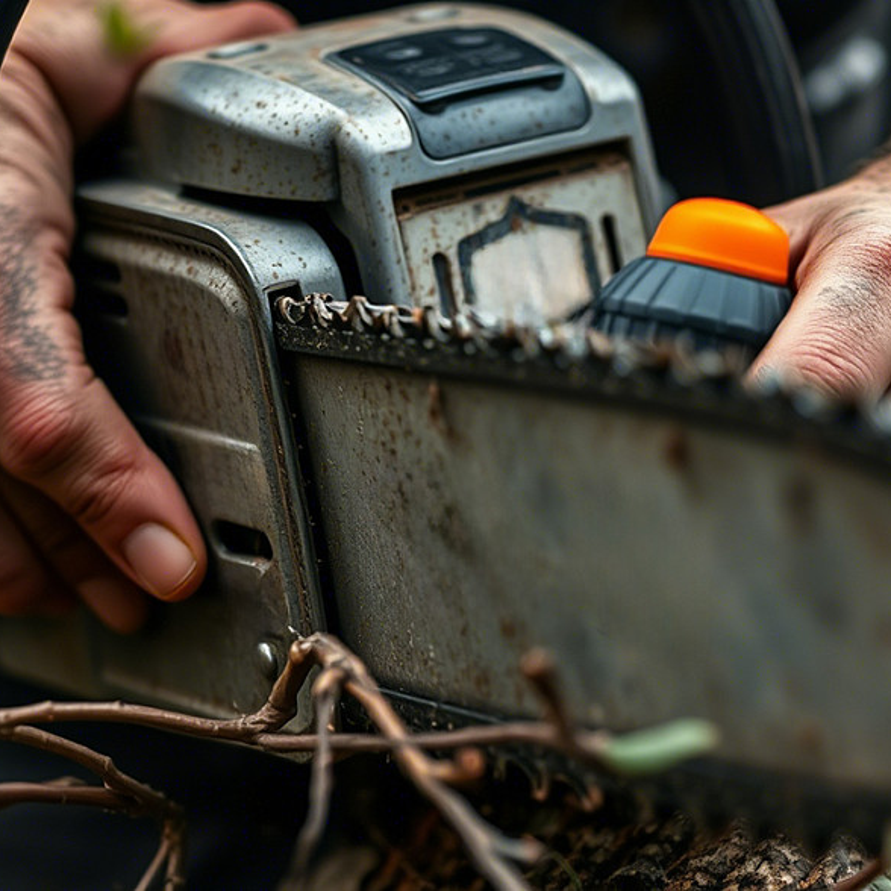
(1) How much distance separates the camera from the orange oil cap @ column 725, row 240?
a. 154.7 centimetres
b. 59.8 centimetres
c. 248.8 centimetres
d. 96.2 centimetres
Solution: b. 59.8 centimetres
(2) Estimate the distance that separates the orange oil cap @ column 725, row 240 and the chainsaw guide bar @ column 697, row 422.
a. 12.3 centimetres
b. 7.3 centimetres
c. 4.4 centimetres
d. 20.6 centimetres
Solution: a. 12.3 centimetres
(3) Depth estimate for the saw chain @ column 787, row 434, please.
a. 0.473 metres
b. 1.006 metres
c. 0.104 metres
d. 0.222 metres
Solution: a. 0.473 metres
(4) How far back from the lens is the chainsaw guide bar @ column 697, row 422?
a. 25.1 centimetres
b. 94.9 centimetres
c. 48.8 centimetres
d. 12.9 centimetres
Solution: c. 48.8 centimetres
